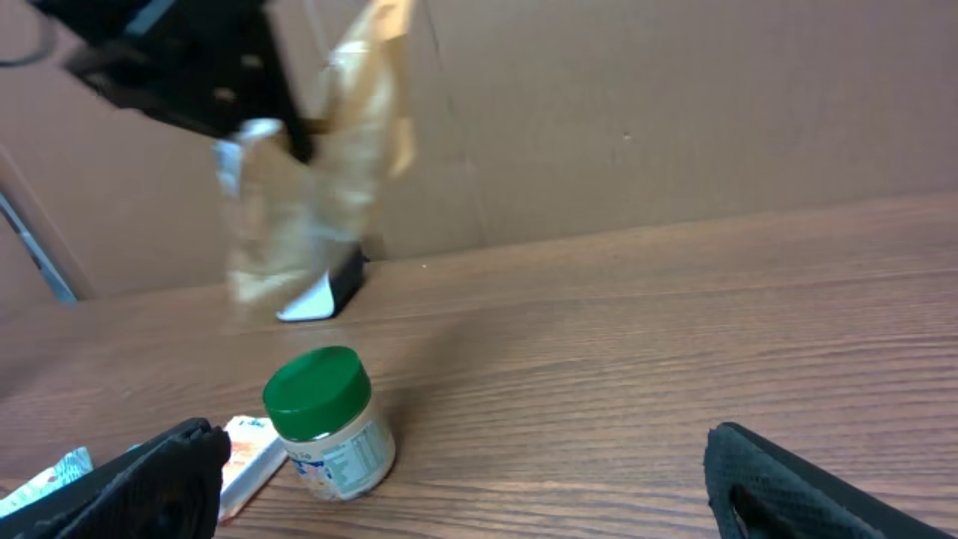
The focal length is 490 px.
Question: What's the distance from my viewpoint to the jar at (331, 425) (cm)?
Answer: roughly 29.6cm

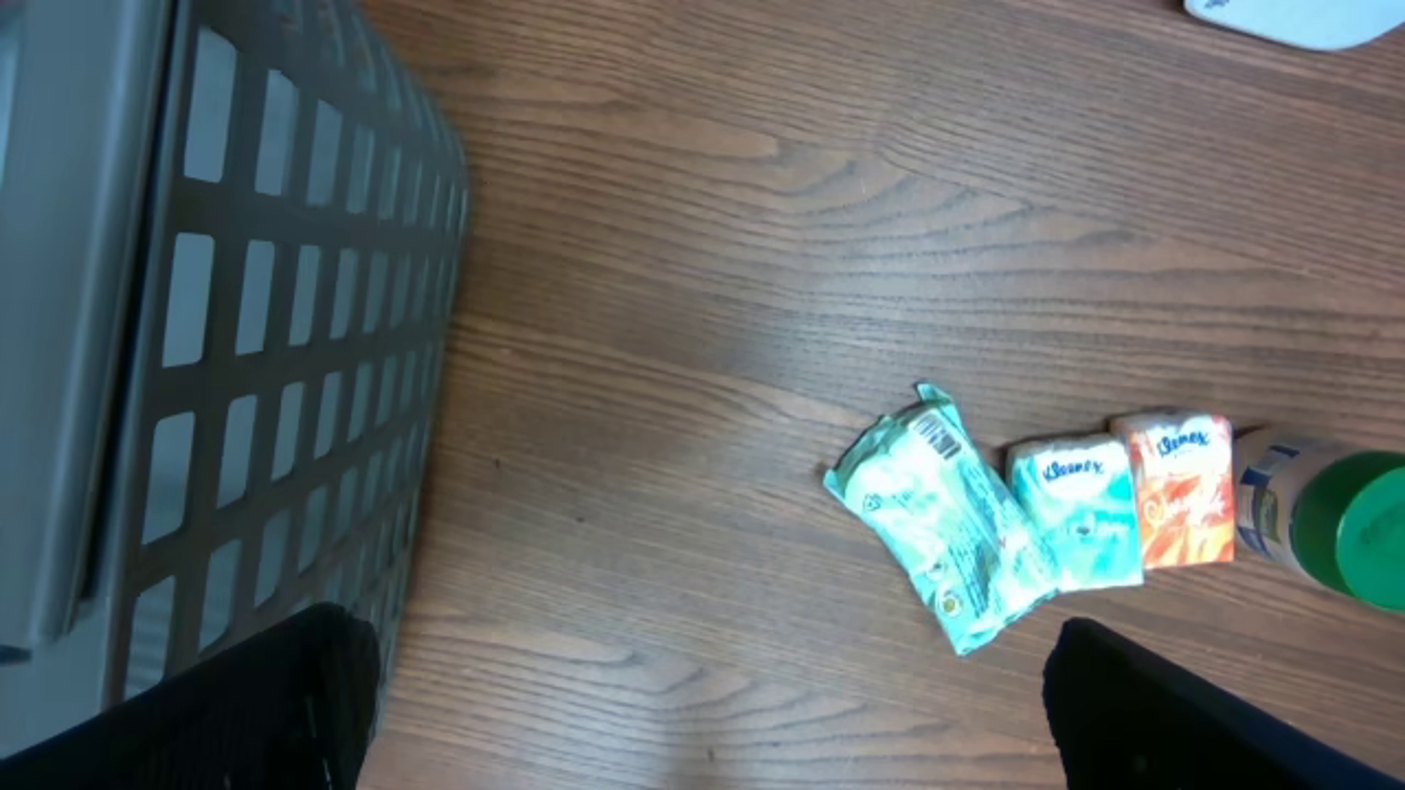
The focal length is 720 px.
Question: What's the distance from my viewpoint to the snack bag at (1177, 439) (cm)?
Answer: roughly 35.0cm

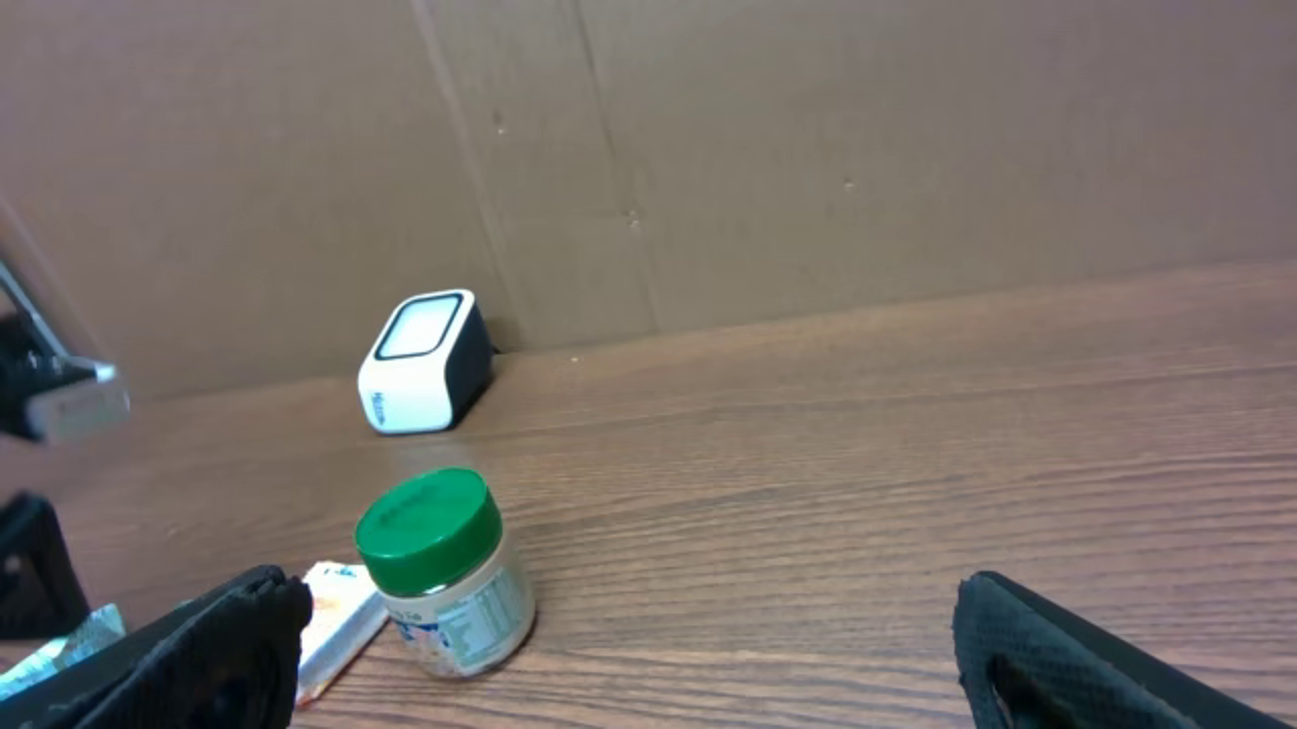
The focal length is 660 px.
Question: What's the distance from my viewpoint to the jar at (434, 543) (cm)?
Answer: roughly 29.1cm

